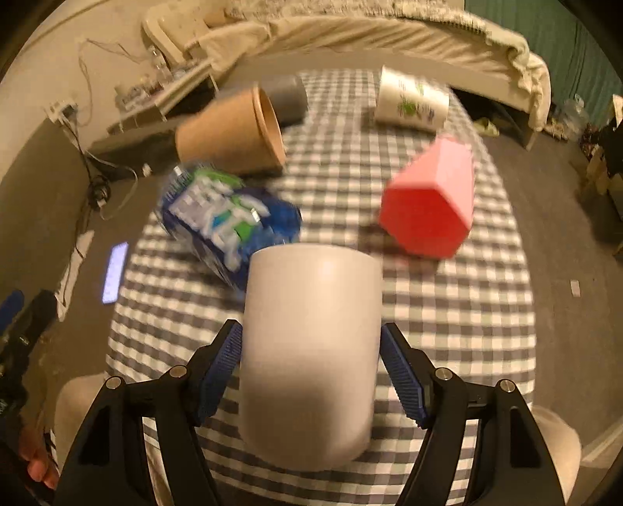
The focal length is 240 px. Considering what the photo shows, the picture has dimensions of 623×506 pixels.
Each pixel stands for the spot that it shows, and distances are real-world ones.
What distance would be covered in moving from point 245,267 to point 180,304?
0.313 feet

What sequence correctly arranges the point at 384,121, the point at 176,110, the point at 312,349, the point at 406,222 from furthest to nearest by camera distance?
the point at 176,110 → the point at 384,121 → the point at 406,222 → the point at 312,349

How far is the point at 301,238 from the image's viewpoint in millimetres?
193

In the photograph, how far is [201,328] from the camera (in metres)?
0.167

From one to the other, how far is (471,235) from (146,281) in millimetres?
303

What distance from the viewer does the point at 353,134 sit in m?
0.249

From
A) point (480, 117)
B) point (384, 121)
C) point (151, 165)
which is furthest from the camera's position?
point (480, 117)

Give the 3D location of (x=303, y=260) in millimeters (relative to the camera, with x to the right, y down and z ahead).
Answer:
(-3, 3, 97)

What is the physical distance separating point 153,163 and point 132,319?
2.111 feet

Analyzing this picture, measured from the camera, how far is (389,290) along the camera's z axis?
164 millimetres

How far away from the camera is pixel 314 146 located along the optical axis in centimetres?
24.7

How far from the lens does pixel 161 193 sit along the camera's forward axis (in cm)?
15.4

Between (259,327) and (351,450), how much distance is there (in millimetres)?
70

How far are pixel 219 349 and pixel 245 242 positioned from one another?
0.192 ft

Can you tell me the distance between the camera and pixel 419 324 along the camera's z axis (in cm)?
14.9

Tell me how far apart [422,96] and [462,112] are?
13.2 cm

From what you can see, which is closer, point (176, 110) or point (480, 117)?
point (176, 110)

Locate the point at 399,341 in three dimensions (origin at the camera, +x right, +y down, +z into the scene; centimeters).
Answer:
(3.7, 3.7, 9.1)

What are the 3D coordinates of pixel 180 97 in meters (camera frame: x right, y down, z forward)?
(-0.552, -0.665, 0.751)

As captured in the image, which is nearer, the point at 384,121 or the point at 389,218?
the point at 389,218

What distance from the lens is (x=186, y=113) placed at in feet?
3.175

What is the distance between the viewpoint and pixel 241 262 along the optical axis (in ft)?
0.416

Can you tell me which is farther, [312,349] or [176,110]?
[176,110]
